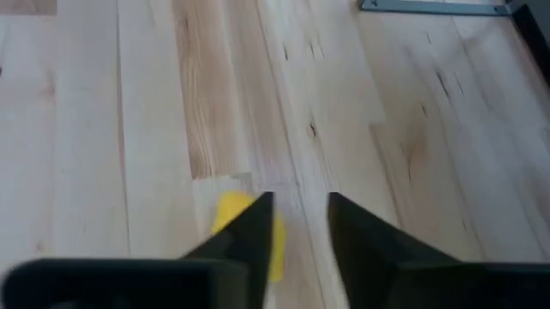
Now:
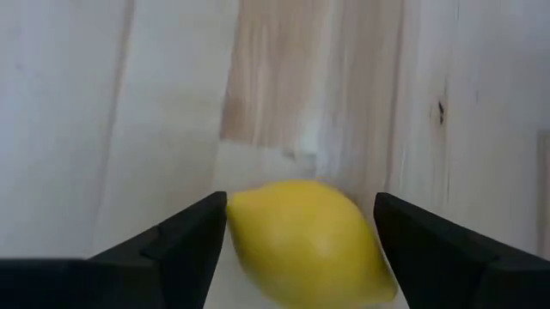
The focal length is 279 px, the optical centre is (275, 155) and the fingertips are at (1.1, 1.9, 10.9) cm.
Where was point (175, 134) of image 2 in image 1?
[165, 184]
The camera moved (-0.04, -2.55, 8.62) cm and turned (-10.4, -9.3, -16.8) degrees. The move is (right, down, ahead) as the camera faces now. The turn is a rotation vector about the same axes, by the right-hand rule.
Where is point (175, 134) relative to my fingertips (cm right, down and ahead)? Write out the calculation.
Match in image 1: (165, 184)
Lens distortion: small
Corrected for the turn = (165, 184) rotated by (10.4, 9.3, 16.8) degrees = (217, 108)
Parallax in x = 217 − 175 = 42 px
Pixels from centre = 217 − 275 = -58 px
Depth = (focal length × move right − pixels from centre × move ahead) ÷ parallax = (279 × (-0.04) − (-58) × 8.62) ÷ 42 = (-11.16 − (-499.96)) ÷ 42 = 488.8 ÷ 42 = 11.6 cm
Right of the camera = (x − centre x) × depth ÷ focal length = (175 − 275) × 11.6 ÷ 279 = -4.2 cm
Down from the camera = (y − centre y) × depth ÷ focal length = (134 − 155) × 11.6 ÷ 279 = -0.9 cm
From the fingertips = (right, down, depth) − fingertips = (-4.2, -0.9, 11.6) − (1.1, 1.9, 10.9) = (-5.3, -2.8, 0.7) cm
Between the fingers? no
